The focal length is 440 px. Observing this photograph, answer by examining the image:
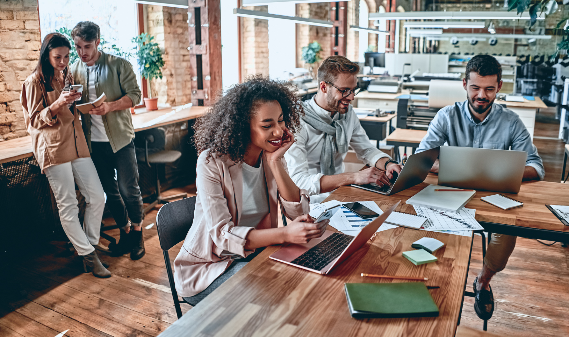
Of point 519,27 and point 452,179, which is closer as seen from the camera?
point 452,179

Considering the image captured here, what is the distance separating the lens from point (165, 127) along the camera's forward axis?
4812 millimetres

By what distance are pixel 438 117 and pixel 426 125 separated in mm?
1580

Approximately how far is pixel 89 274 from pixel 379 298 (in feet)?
8.04

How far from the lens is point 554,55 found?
140 inches

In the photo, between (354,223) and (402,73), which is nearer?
(354,223)

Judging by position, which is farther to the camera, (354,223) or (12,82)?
(12,82)

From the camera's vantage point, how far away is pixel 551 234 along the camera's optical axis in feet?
5.67

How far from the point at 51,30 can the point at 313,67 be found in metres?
5.66

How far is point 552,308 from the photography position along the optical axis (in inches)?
101

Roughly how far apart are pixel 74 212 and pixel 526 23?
782 inches

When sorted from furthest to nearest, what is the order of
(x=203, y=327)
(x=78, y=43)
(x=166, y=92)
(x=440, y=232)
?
(x=166, y=92) → (x=78, y=43) → (x=440, y=232) → (x=203, y=327)

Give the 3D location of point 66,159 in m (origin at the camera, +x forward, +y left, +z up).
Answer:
(2.80, 1.39, 0.05)

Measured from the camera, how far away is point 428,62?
898cm

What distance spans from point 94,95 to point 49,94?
411 mm

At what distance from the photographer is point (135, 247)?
3.32 metres

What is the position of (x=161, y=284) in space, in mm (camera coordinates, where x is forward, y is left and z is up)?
(2885, 805, -758)

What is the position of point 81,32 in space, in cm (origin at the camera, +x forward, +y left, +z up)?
(291, 134, 90)

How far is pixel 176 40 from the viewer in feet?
17.1

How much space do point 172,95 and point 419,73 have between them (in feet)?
18.2

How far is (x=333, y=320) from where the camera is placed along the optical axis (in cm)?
111

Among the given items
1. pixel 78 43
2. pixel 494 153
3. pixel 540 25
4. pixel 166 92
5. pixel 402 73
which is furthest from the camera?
pixel 540 25

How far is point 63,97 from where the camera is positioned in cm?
268
